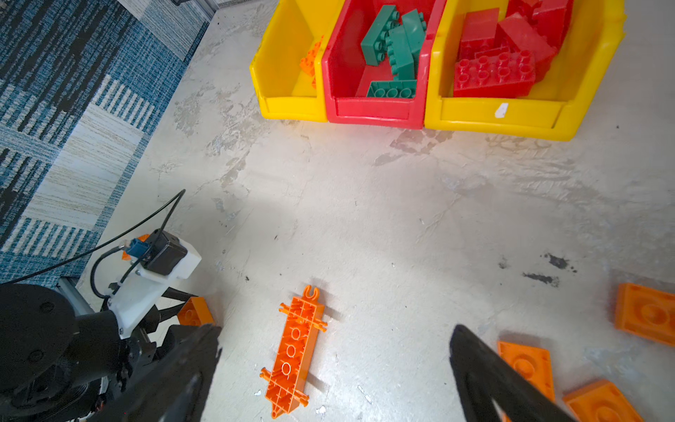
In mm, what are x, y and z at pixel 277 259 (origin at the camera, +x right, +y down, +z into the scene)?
(-74, 63, 313)

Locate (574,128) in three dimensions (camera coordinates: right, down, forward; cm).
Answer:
(19.3, -6.0, 19.0)

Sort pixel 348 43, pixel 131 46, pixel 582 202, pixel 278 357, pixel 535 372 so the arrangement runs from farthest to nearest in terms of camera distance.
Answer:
pixel 131 46 → pixel 348 43 → pixel 278 357 → pixel 582 202 → pixel 535 372

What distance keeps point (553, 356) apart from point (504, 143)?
178 mm

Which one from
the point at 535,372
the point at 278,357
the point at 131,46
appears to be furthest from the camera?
the point at 131,46

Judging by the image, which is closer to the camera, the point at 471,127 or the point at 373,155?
the point at 471,127

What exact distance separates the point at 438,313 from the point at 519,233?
0.327 ft

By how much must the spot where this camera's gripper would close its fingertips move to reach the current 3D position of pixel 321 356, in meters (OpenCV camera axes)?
(-0.011, 0.097, 0.159)

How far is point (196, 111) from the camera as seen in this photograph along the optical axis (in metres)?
0.51

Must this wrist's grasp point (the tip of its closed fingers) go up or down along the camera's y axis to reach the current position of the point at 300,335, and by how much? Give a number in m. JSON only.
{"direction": "down", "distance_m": 0.073}

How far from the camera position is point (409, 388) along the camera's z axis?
214 millimetres

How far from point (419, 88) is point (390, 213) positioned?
0.402 feet

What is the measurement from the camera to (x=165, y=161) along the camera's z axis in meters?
0.51

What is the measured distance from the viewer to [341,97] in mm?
306

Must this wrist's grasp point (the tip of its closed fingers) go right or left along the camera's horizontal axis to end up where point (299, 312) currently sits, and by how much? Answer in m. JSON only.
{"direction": "left", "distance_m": 0.036}

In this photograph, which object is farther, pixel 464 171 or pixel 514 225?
pixel 464 171

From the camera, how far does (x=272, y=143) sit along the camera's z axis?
0.38m

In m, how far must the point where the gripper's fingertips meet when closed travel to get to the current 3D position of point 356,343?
0.17

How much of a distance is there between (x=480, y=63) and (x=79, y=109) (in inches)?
29.13

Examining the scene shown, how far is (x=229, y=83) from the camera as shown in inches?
19.36

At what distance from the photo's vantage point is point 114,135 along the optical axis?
22.18 inches

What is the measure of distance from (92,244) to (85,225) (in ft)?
0.16

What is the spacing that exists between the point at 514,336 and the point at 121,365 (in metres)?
0.36

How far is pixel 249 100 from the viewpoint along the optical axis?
444 mm

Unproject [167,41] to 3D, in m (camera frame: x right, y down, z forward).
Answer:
(-0.425, -0.401, 0.609)

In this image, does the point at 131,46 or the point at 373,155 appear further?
the point at 131,46

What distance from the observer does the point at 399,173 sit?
0.28 metres
